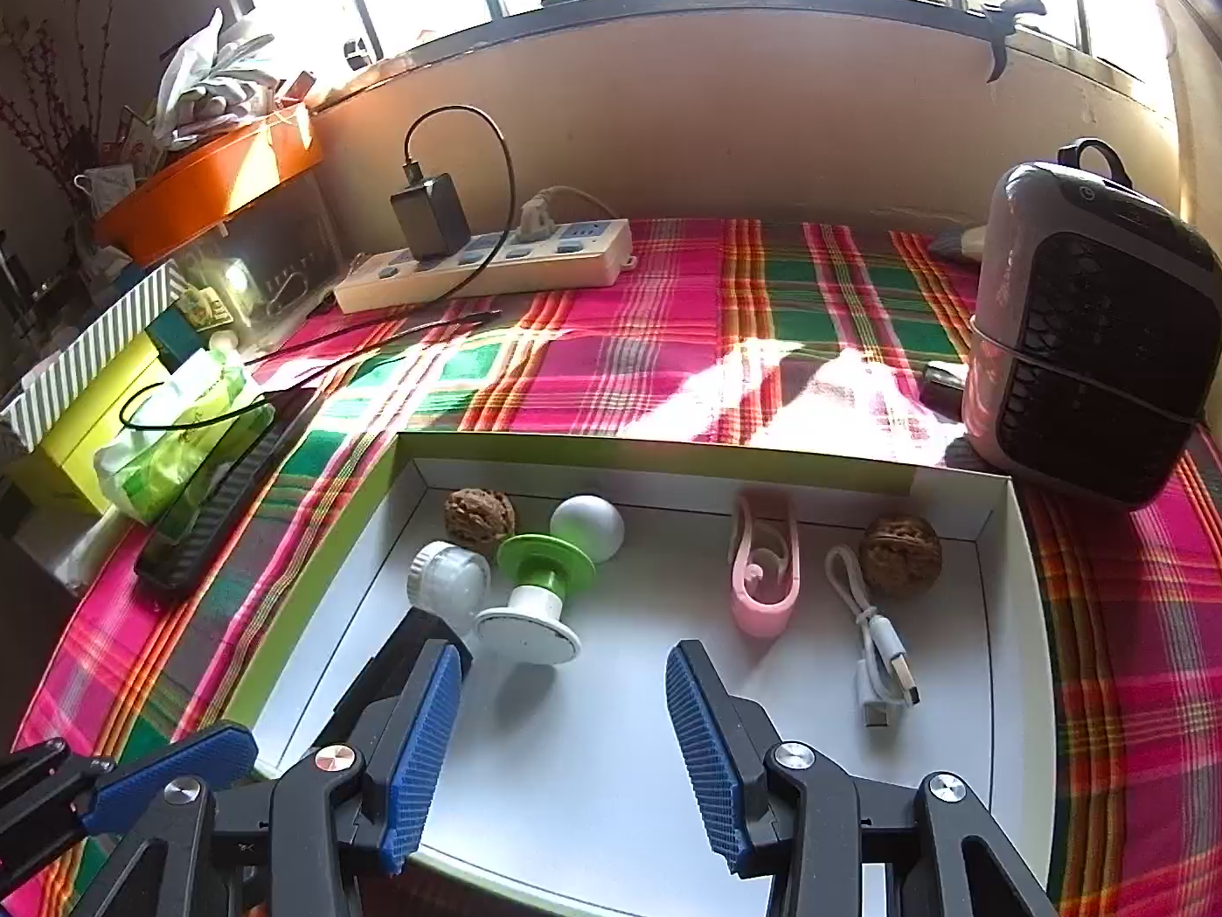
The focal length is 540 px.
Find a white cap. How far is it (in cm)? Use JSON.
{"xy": [447, 578], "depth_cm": 17.5}
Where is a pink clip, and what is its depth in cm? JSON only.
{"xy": [764, 573], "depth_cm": 16.1}
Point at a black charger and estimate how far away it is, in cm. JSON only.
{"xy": [433, 218], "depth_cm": 36.2}
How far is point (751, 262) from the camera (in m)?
0.33
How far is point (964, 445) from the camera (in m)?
0.19
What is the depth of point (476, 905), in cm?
12.7
